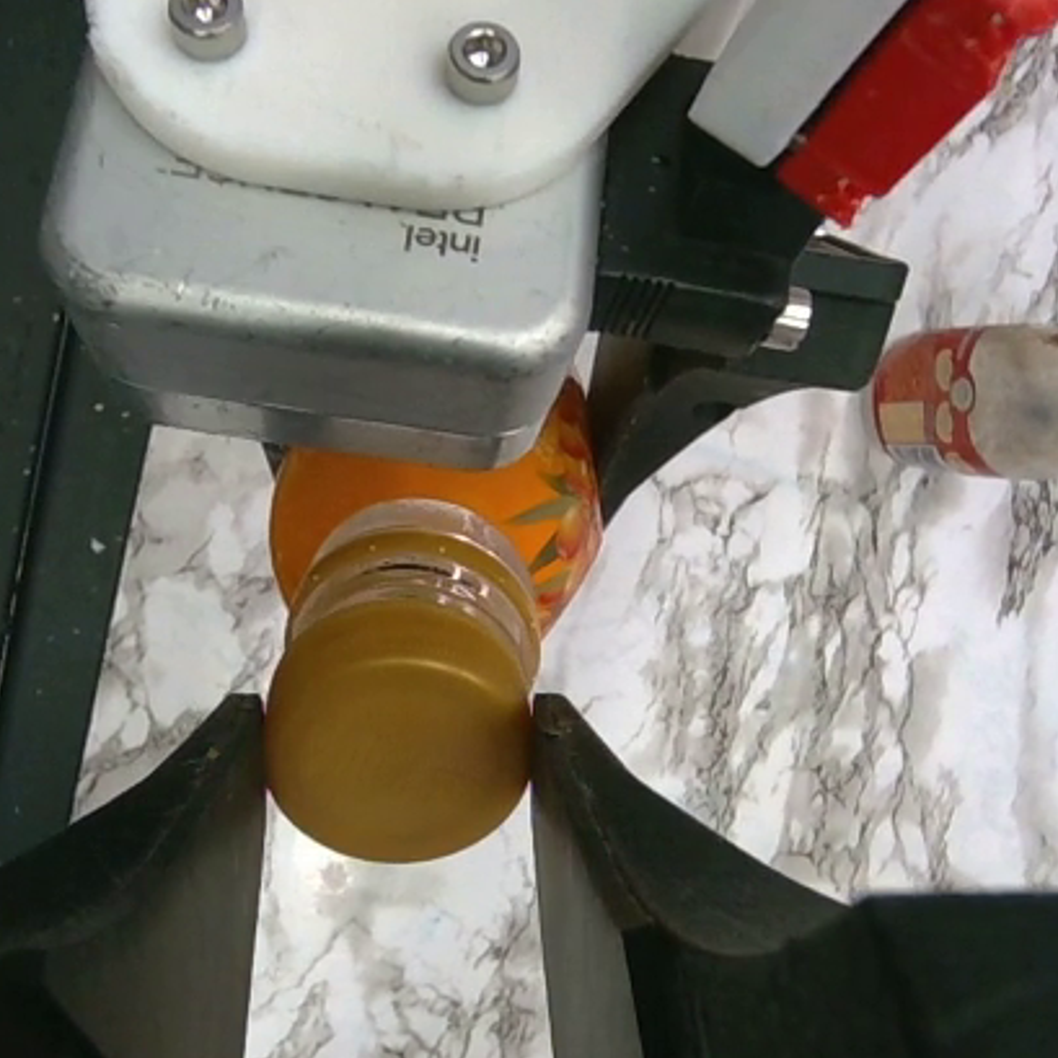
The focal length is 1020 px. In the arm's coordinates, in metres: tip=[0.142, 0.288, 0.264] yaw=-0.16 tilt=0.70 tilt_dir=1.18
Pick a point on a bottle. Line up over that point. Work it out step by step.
Bottle: pixel (997, 402)
Where the gripper would land: (402, 716)
Offset right in the image ≈ 0.235 m
Offset up in the image ≈ 0.040 m
Image right, in the arm's axes = (cos(yaw), sin(yaw)) = (cos(-0.16), sin(-0.16)) = (0.987, -0.159)
Image up, in the arm's axes = (-sin(yaw), cos(yaw)) = (0.159, 0.987)
Move = offset right × image right + offset up × image up = 0.235 × (0.987, -0.159) + 0.040 × (0.159, 0.987) = (0.238, 0.002) m
Target = tip + move = (0.142, 0.288) + (0.238, 0.002) = (0.380, 0.290) m
Distance to move = √(0.238² + 0.002²) = 0.238 m
Lined up before moving (within 0.02 m)? 0.238 ≥ 0.02, so no
